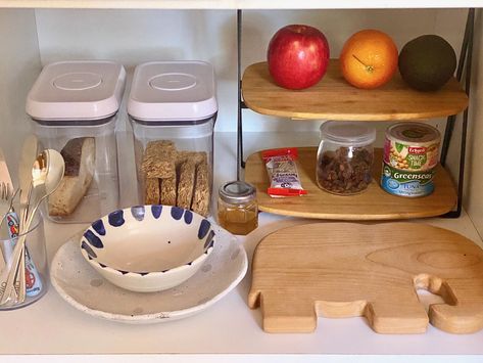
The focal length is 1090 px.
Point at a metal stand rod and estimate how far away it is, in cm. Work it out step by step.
Position in the image: (465, 112)
Edge pixels: (456, 217), (473, 8)
Size in pixels = sqrt((473 - 456)^2 + (217 - 8)^2) = 210 px
Actual size: about 25.3 cm
Distance = focal length * actual size / size in pixels = 1090 * 25.3 / 210 = 131.3 cm
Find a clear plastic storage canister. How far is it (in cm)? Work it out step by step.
Position in the image: (80, 134)
Edge pixels: (76, 62), (86, 220)
Size in pixels = sqrt((86 - 76)^2 + (220 - 62)^2) = 158 px
Actual size: about 19.3 cm
Distance = focal length * actual size / size in pixels = 1090 * 19.3 / 158 = 133.1 cm
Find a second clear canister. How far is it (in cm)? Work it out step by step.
Position in the image: (175, 133)
Edge pixels: (171, 61), (177, 205)
Size in pixels = sqrt((177 - 171)^2 + (205 - 61)^2) = 144 px
Actual size: about 17.3 cm
Distance = focal length * actual size / size in pixels = 1090 * 17.3 / 144 = 131.0 cm
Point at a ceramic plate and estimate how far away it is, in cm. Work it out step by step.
Position in the image: (148, 303)
Edge pixels: (58, 290), (240, 280)
Size in pixels = sqrt((240 - 58)^2 + (290 - 280)^2) = 182 px
Actual size: about 20.1 cm
Distance = focal length * actual size / size in pixels = 1090 * 20.1 / 182 = 120.4 cm
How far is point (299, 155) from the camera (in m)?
1.467
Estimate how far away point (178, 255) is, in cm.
125.5
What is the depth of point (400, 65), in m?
1.338
